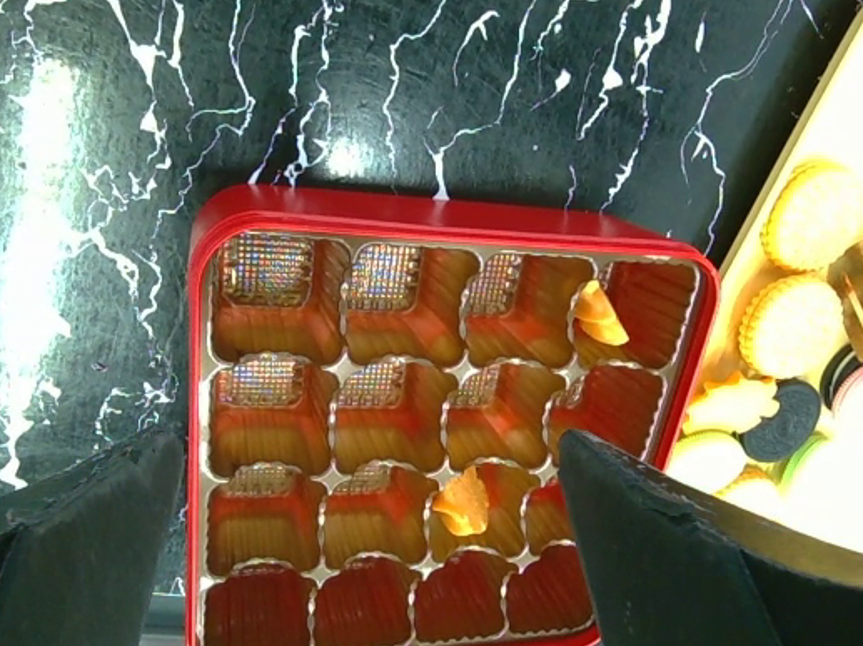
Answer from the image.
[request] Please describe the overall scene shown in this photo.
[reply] A red box with a compartmented insert stands on a dark surface with white veining, and two of its compartments hold small orange-tan pieces. To the right, a light-coloured container holds an assortment of round and shaped items resembling biscuits. Dark gripper fingers reach in from the lower left and lower right edges.
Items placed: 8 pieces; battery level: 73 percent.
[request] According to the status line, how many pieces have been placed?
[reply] The status line states that 8 pieces have been placed.
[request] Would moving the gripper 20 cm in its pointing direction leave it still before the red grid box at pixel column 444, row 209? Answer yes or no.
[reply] No
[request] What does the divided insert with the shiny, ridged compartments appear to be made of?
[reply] It appears to be made of thin moulded plastic.
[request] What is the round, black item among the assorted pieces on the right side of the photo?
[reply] What looks like a dark sandwich biscuit
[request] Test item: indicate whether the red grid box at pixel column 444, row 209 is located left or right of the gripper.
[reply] right
